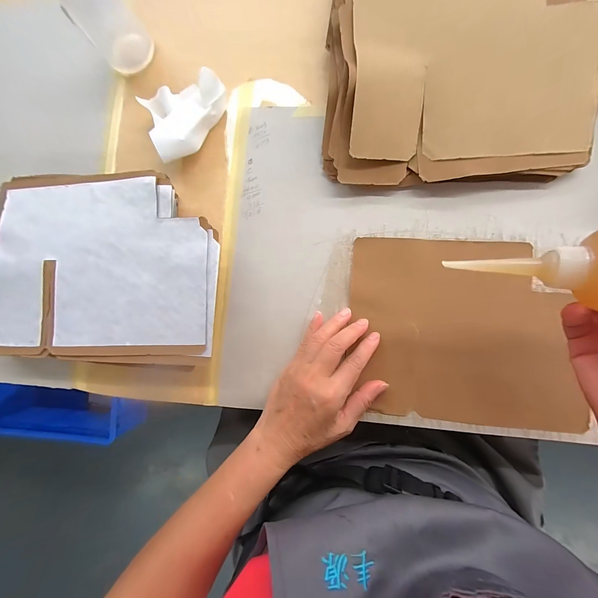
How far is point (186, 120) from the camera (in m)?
0.304
